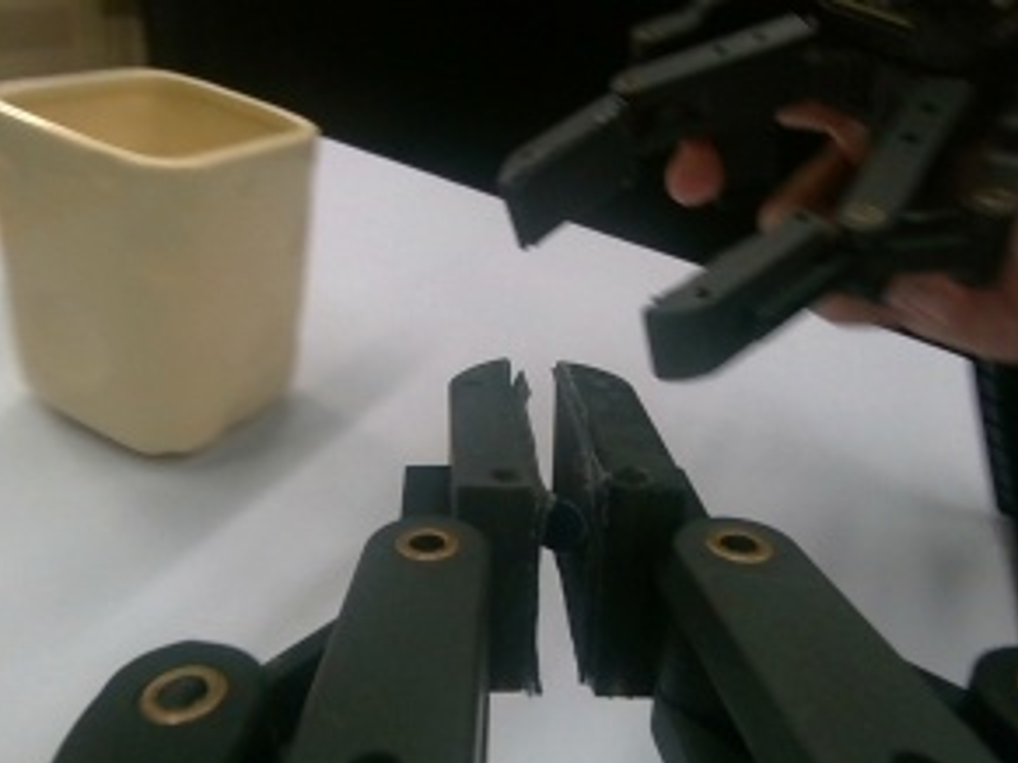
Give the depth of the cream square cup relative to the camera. Around 20.7 cm.
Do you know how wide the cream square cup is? Something like 9.7 cm.
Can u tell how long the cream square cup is About 13.8 cm, I think.
